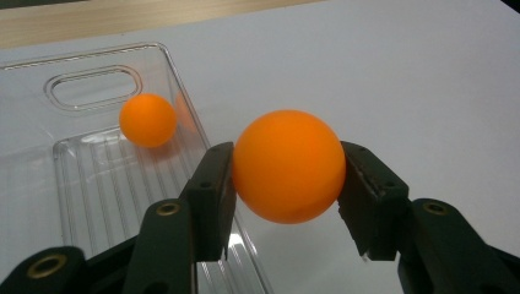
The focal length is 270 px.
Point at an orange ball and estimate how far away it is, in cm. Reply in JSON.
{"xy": [290, 164], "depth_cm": 7.0}
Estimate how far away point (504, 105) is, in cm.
31.2
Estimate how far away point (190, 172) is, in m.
0.21
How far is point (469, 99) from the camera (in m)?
0.31
